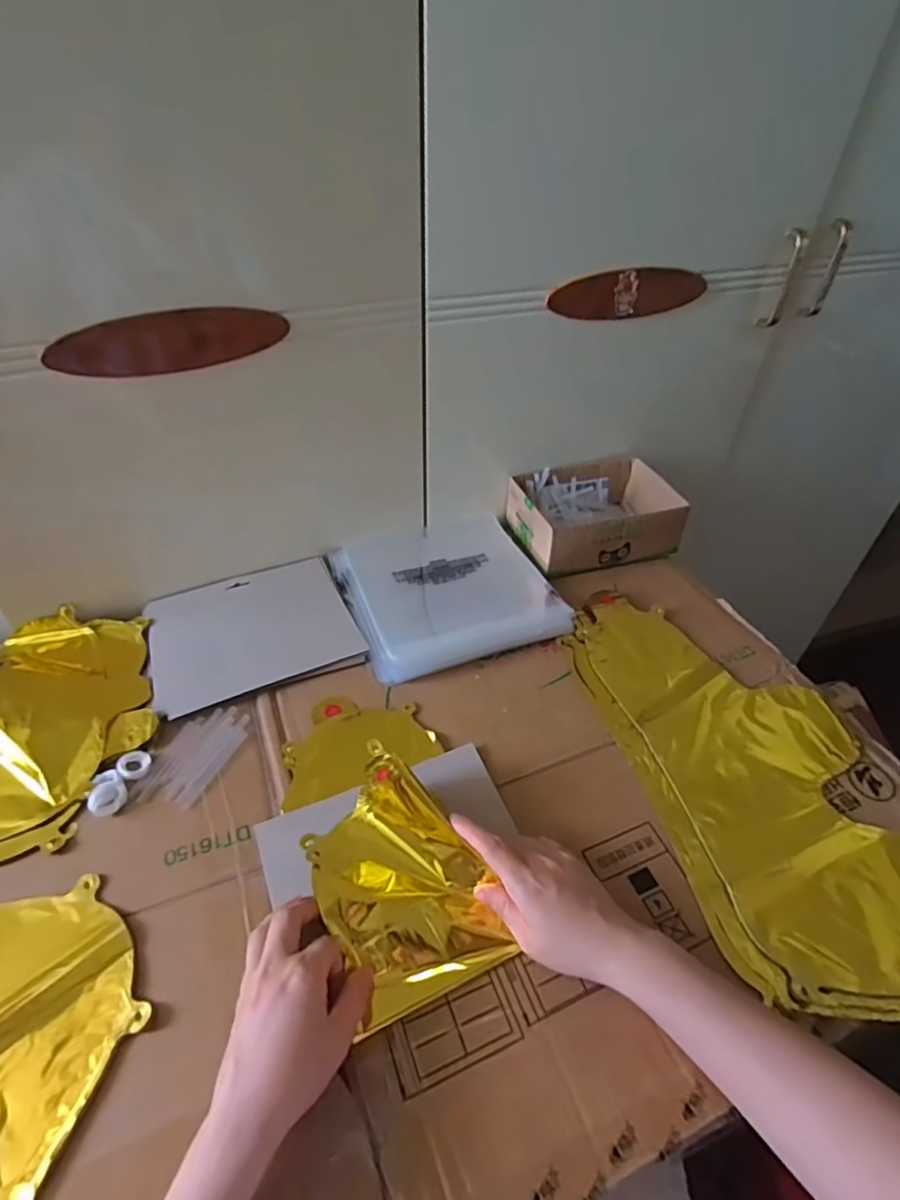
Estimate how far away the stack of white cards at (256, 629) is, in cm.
62.6
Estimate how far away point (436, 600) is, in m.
0.674
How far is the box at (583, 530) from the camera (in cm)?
74.6
